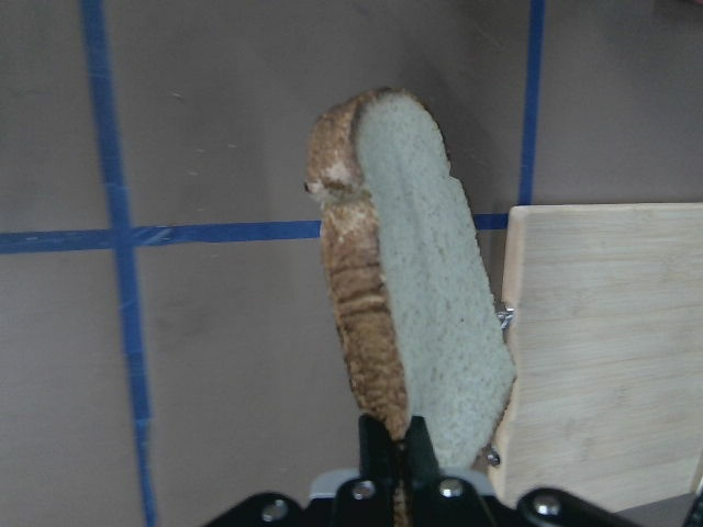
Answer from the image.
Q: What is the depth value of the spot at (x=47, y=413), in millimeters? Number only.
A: 264
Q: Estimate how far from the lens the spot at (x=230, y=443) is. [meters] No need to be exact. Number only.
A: 0.30
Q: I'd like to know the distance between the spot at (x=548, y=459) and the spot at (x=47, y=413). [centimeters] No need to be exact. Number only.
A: 32
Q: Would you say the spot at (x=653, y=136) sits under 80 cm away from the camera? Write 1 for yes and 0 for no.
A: 1
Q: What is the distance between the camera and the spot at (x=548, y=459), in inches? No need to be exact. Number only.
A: 14
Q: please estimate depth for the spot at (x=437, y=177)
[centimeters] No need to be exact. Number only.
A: 18
